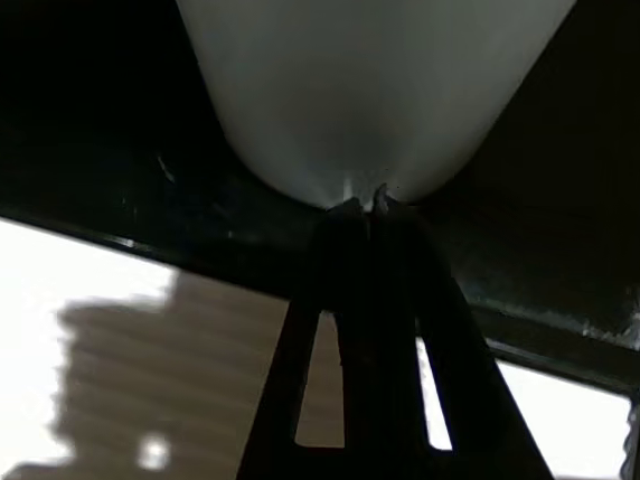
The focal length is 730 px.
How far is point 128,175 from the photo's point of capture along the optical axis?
0.155 meters

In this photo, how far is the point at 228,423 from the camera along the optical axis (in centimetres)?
13.5

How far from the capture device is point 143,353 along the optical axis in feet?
0.452

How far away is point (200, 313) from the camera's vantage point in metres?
0.141

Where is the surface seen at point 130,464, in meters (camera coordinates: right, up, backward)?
(-0.034, -0.041, -0.131)

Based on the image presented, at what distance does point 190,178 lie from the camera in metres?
0.156

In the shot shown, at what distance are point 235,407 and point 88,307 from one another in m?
0.034

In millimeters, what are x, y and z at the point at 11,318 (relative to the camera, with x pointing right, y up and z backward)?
(-58, -15, -136)

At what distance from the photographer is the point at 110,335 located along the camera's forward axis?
0.138m

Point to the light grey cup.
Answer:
(374, 16)

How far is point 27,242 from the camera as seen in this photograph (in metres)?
0.143

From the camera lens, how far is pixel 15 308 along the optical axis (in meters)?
0.137
